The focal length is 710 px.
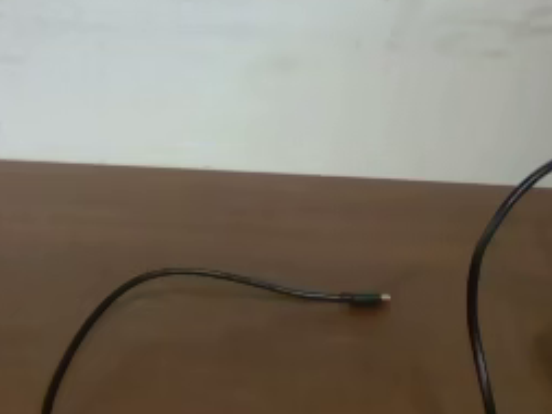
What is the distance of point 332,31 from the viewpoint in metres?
0.59

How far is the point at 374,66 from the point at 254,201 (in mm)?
150

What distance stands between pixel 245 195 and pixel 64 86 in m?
0.19

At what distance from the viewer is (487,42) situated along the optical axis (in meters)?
0.57

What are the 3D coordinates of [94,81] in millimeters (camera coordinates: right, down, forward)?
(-156, -108, 635)

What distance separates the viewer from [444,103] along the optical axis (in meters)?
0.60

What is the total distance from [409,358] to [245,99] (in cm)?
30.3

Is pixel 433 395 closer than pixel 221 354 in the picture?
Yes

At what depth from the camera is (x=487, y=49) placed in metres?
0.58

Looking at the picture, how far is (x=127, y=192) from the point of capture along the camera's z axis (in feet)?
2.00

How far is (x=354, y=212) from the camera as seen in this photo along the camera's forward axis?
571 mm

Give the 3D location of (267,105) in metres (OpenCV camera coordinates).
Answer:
(-0.006, -0.087, 0.622)

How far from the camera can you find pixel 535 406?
361 mm

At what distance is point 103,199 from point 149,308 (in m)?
0.17

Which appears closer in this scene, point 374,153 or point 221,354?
point 221,354

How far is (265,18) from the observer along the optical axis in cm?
59.2

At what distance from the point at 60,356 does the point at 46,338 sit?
0.02 m

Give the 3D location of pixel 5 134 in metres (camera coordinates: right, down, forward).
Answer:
(-0.247, -0.066, 0.669)

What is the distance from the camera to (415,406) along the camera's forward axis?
364mm

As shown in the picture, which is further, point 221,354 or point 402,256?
point 402,256

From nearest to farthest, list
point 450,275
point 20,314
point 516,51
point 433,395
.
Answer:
point 433,395 → point 20,314 → point 450,275 → point 516,51

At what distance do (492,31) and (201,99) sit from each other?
0.817 feet

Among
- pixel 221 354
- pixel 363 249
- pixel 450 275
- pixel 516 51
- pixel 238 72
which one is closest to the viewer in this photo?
pixel 221 354
